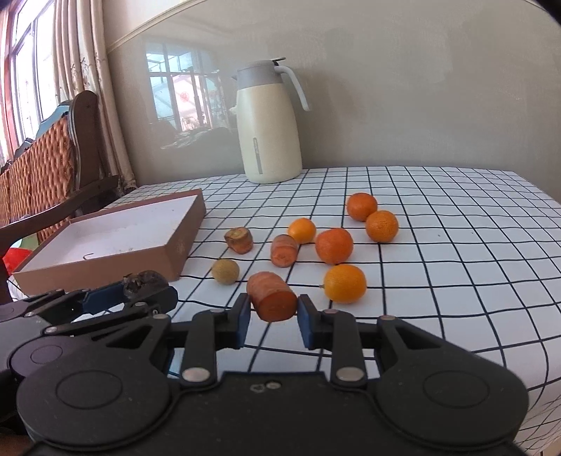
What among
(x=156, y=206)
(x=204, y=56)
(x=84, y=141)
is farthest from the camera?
(x=84, y=141)

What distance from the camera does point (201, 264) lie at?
1.013 ft

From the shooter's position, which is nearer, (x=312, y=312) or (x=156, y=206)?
(x=312, y=312)

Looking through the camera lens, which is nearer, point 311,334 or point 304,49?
point 311,334

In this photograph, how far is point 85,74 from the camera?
615 mm

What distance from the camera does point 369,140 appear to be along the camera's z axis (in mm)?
576

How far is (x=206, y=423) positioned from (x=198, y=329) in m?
0.042

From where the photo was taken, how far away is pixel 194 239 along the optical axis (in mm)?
368

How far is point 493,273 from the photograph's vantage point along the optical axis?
197 mm

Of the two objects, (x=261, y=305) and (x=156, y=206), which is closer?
(x=261, y=305)

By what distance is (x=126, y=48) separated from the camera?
60.5 cm

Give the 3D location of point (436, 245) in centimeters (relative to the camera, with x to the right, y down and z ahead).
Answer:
(18.8, 0.9, 26.2)

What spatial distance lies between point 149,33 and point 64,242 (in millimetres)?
675

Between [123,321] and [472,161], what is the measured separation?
0.743 metres

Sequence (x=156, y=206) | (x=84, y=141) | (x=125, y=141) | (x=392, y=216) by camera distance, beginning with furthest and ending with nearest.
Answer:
1. (x=125, y=141)
2. (x=84, y=141)
3. (x=156, y=206)
4. (x=392, y=216)

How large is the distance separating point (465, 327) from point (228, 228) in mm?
331

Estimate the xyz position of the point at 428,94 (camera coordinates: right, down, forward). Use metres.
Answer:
(0.367, -0.342, 0.472)

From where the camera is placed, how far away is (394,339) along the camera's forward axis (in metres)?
0.072

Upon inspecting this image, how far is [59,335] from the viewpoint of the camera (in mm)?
95

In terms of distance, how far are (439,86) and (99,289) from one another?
0.724 m

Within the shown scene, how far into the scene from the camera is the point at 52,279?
27.4 centimetres

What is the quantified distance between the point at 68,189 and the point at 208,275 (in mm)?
739

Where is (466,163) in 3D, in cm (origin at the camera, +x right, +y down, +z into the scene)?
(48.8, -19.0, 51.5)
